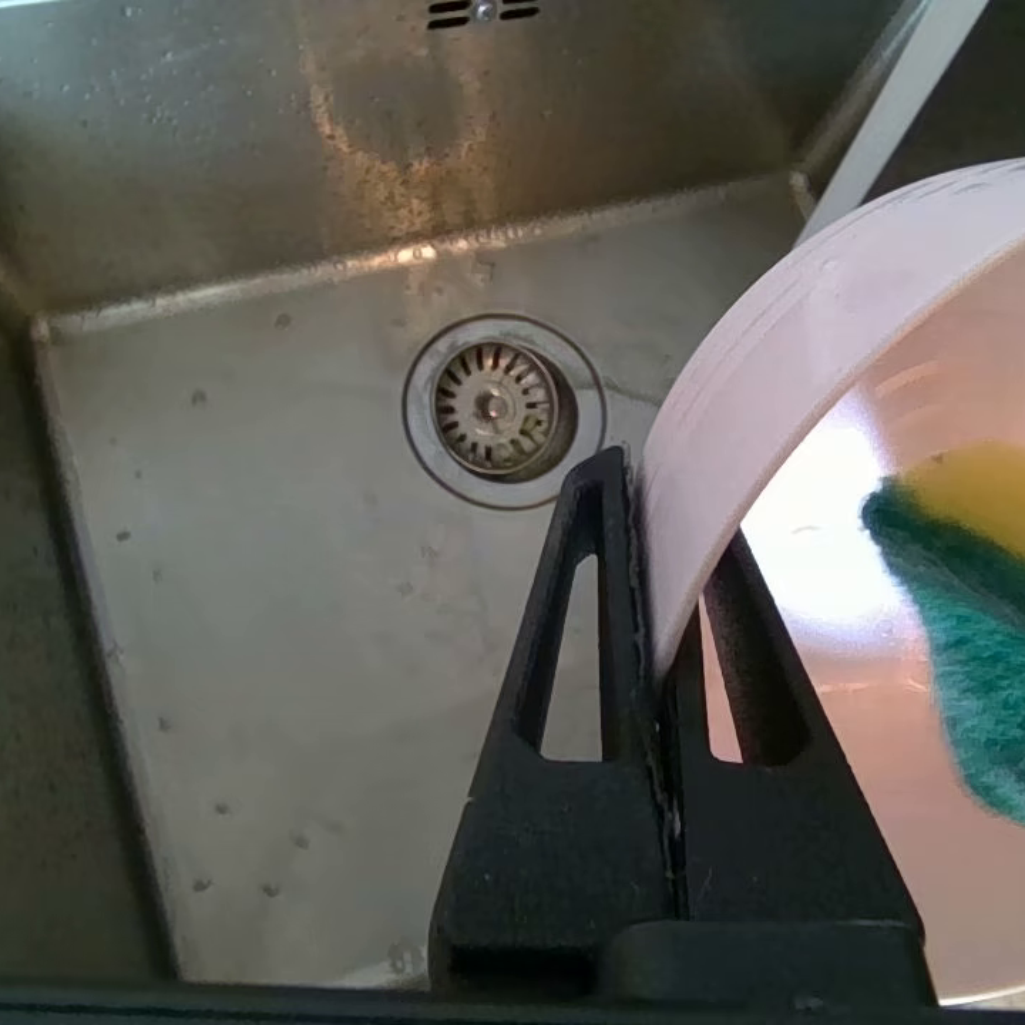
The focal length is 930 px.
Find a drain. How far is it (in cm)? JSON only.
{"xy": [503, 386], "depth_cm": 54.1}
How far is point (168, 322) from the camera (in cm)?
50.5
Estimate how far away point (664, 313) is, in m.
0.571
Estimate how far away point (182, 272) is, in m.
0.493
